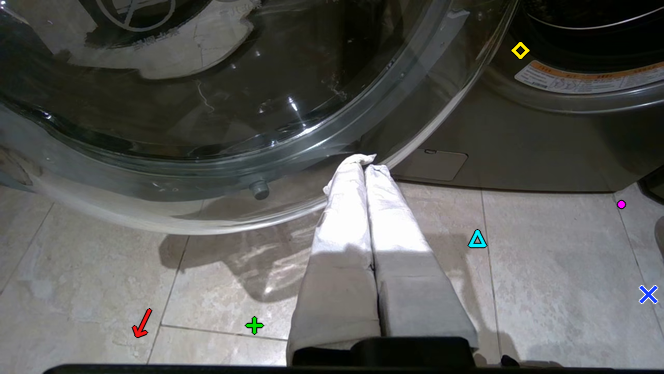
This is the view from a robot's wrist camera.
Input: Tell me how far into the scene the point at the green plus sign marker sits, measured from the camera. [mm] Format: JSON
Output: {"estimate_mm": 670}
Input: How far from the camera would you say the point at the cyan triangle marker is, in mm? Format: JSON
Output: {"estimate_mm": 770}
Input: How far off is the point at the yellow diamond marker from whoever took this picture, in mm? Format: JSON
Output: {"estimate_mm": 523}
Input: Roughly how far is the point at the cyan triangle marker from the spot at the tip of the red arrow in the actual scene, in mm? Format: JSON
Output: {"estimate_mm": 748}
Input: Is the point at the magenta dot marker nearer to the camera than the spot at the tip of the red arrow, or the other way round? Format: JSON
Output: {"estimate": "spot at the tip of the red arrow"}
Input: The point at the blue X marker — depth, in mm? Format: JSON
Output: {"estimate_mm": 715}
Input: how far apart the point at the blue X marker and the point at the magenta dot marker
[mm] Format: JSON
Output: {"estimate_mm": 219}
